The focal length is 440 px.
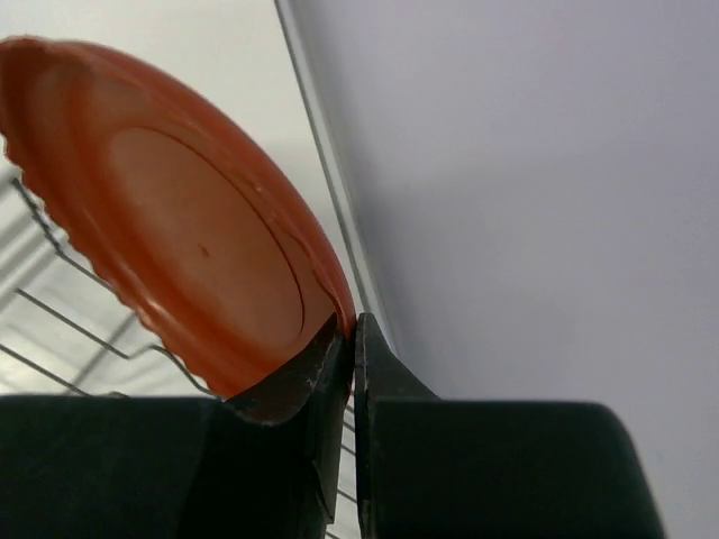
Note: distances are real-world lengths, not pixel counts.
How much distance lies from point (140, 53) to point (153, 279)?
0.20 meters

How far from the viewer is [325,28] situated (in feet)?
1.27

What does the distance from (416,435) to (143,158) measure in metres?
0.17

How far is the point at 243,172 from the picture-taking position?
11.8 cm

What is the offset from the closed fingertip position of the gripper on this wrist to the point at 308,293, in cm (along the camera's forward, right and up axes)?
(1.2, -1.6, 0.9)

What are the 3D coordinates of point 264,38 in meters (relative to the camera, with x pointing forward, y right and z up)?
(0.364, -0.087, 0.189)

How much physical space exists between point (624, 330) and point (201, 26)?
0.36 meters

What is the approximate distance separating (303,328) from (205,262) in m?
0.05

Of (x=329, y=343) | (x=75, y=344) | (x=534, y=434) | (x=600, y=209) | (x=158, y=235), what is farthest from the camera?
(x=75, y=344)

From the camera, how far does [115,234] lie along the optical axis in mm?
207

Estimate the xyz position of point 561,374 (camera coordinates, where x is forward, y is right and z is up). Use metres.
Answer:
(0.273, 0.119, -0.067)

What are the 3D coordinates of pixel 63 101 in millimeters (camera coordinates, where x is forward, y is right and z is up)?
(153, -108, 58)

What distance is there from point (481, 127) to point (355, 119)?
0.495 feet

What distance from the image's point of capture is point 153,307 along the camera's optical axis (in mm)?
221

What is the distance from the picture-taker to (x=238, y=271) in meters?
0.18

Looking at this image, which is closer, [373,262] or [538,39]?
[538,39]

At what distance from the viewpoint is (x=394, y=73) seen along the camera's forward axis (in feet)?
1.08

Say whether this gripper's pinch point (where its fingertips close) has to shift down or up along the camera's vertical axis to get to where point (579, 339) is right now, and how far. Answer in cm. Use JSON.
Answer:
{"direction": "down", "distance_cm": 2.3}

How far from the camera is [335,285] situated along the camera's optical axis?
0.421ft

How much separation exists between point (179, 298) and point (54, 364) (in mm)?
140

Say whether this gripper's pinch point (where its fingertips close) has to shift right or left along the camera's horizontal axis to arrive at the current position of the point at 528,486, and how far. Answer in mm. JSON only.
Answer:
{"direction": "right", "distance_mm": 17}

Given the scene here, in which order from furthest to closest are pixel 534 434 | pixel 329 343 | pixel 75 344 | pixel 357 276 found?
pixel 357 276 > pixel 75 344 > pixel 329 343 > pixel 534 434

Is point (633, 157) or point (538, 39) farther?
point (538, 39)

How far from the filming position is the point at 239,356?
0.21 meters

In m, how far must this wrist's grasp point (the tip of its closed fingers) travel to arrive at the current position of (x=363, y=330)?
0.03

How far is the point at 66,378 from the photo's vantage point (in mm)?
284

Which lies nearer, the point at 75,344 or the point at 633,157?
the point at 633,157
